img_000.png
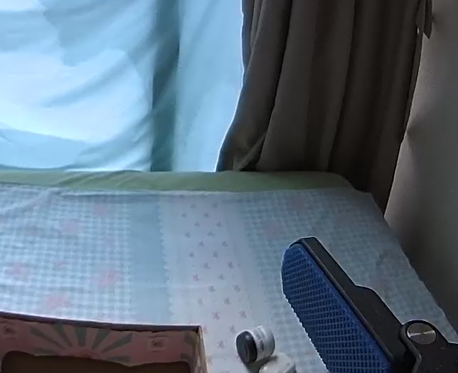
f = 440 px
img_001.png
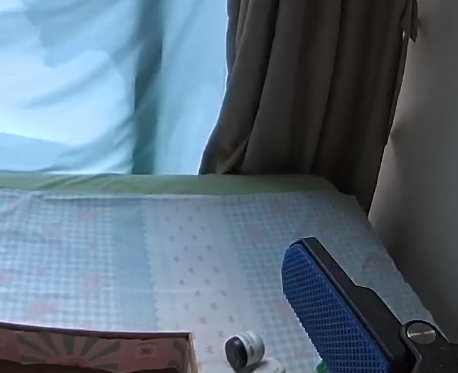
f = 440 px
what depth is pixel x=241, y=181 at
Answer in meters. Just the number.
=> 1.120
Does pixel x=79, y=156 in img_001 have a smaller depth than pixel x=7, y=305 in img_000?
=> no
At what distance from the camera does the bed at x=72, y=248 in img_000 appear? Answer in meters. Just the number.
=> 0.830
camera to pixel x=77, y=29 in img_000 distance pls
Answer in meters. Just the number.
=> 1.055
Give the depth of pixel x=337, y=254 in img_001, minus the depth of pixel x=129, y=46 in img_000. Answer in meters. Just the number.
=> -0.181
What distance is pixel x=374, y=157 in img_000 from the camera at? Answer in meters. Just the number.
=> 1.176
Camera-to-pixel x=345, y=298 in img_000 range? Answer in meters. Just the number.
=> 0.098
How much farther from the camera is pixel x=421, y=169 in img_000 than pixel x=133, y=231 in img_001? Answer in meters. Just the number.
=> 0.188
